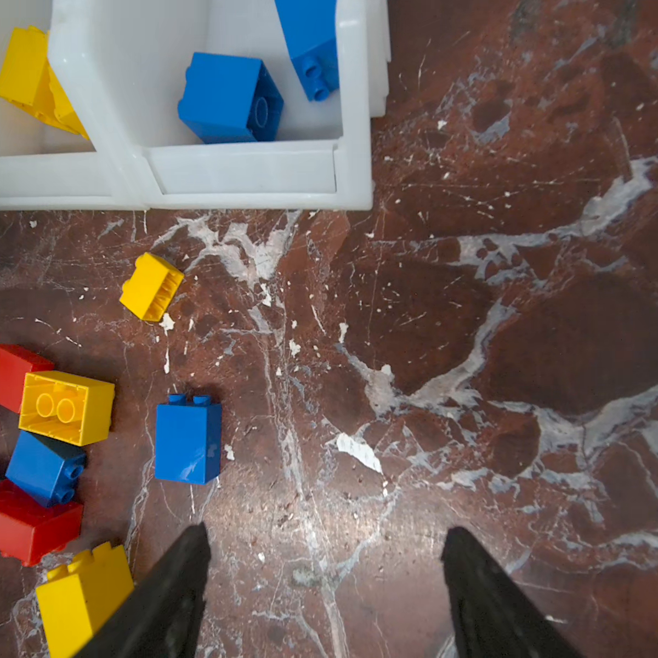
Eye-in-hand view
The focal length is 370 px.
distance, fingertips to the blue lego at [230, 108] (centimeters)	17.8
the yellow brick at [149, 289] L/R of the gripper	left
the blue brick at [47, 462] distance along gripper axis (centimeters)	10.9
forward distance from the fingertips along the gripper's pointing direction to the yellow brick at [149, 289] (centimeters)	13.7
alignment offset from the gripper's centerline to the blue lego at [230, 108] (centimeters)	4.1 left, 9.7 up
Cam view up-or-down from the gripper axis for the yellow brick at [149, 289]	up
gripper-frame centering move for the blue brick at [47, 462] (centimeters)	16.6 left, 8.2 down
